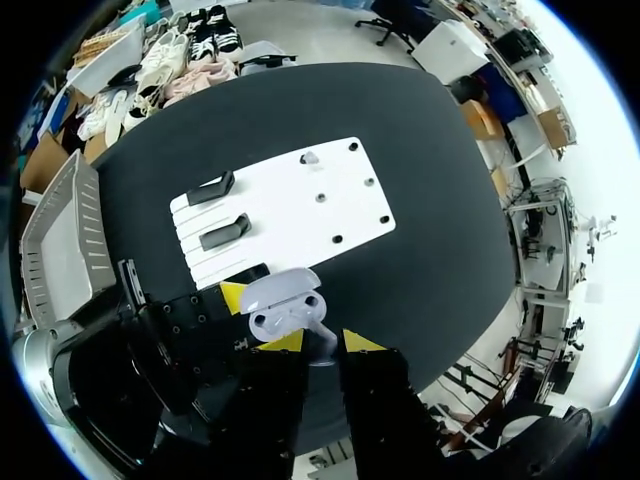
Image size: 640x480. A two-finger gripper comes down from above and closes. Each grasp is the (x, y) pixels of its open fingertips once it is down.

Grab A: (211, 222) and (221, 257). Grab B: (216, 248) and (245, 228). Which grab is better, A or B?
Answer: A

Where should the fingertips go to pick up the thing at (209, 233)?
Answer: [[201, 253], [257, 215]]

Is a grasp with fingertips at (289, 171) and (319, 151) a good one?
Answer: Yes

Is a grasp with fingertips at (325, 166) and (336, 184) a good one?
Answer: No

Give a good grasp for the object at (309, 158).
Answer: [[295, 153], [322, 174]]

